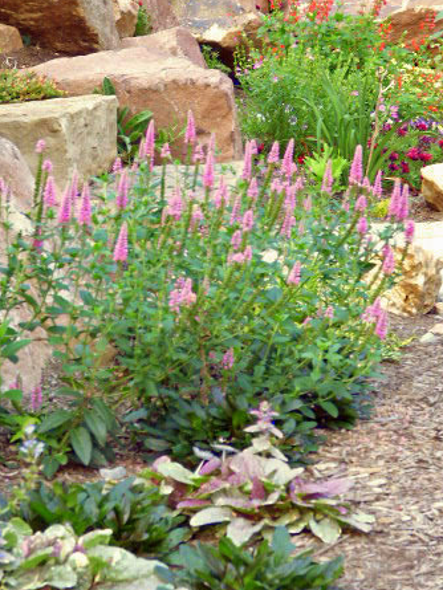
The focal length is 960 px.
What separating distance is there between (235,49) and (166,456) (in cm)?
864

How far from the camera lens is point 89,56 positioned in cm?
752

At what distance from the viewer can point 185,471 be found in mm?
3068

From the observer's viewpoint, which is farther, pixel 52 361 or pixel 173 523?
pixel 52 361

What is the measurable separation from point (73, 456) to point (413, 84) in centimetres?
623

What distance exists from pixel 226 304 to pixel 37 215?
732 millimetres

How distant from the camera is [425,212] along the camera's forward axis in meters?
7.48

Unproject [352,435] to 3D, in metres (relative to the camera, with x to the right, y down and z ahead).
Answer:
(0.50, 0.54, 3.68)

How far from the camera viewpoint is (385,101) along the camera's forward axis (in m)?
7.83

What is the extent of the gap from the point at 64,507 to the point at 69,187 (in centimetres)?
99

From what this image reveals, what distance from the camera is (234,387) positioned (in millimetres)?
3540

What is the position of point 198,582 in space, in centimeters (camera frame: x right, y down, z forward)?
(-6, 76, 256)

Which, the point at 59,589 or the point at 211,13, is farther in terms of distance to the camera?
the point at 211,13

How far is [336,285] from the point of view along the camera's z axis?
389 centimetres

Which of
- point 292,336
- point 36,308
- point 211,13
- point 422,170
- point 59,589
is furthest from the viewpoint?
point 211,13

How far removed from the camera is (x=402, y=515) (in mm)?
3102

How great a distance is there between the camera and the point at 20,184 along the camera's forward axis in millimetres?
4650

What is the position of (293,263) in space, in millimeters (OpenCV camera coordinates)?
(280, -124, 3706)

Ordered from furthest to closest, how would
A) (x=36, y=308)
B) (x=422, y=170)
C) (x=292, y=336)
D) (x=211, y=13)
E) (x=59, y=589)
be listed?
(x=211, y=13), (x=422, y=170), (x=292, y=336), (x=36, y=308), (x=59, y=589)

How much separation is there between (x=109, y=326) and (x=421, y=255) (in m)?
2.35

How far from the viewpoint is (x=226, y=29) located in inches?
431

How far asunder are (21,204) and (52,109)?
141 centimetres

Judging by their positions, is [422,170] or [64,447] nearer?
[64,447]
